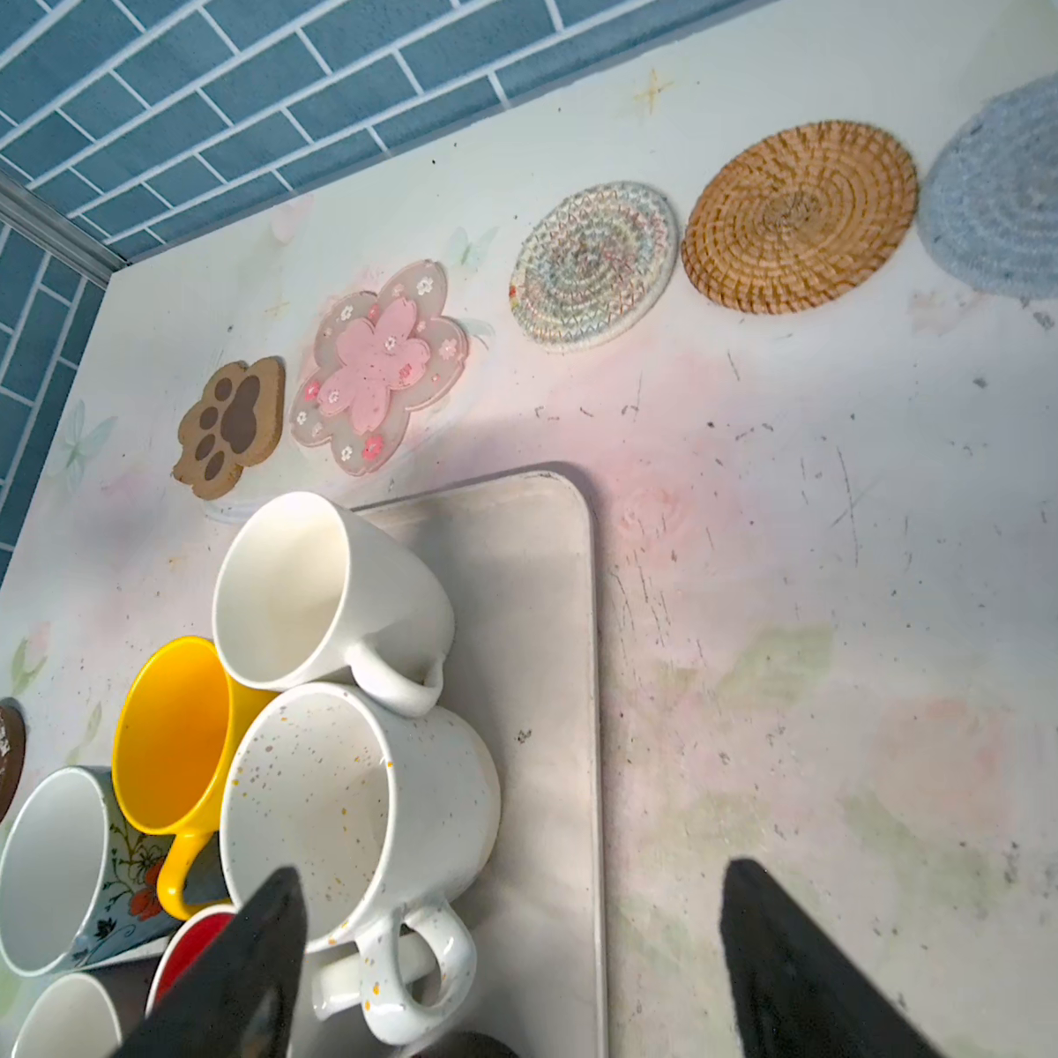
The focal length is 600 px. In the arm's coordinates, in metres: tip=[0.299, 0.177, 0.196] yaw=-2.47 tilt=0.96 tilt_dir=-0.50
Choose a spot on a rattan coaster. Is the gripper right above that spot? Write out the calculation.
Rattan coaster: at (806, 211)
Going straight down, the gripper lands at: (720, 843)
Error right in the picture ~ 0.082 m
Error up in the picture ~ 0.276 m
Picture right, in the arm's axes = (cos(yaw), sin(yaw)) = (cos(-2.47), sin(-2.47)) = (-0.783, -0.622)
Picture up, in the arm's axes = (-sin(yaw), cos(yaw)) = (0.622, -0.783)
Move = error right * picture right + error up * picture up = 0.082 * (-0.783, -0.622) + 0.276 * (0.622, -0.783) = (0.107, -0.267) m
Target = tip + move = (0.299, 0.177) + (0.107, -0.267) = (0.406, -0.090) m
Distance to move = sqrt(0.107**2 + (-0.267)**2) = 0.288 m
Lined up (within 0.02 m)? 0.288 >= 0.02, so no
